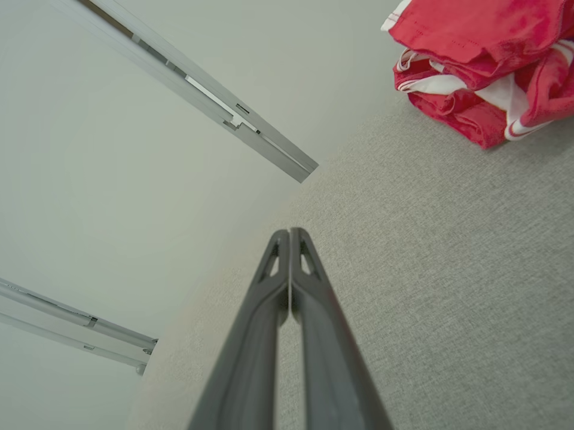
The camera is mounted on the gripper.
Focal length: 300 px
Q: Compare the depth of the red garment at (501, 65) and the spot at (0, 362). Which is farther?
A: spot at (0, 362)
Q: Does the spot at (446, 214) or the spot at (110, 387) sit farther from the camera?
A: spot at (110, 387)
Q: Tell me how far it is between the red garment at (501, 65) and the spot at (0, 362). (Unit: meters) Just the number.
A: 1.594
Q: What's the range from the camera to the spot at (525, 20)? (Unit: meters) Just the number.
A: 0.181
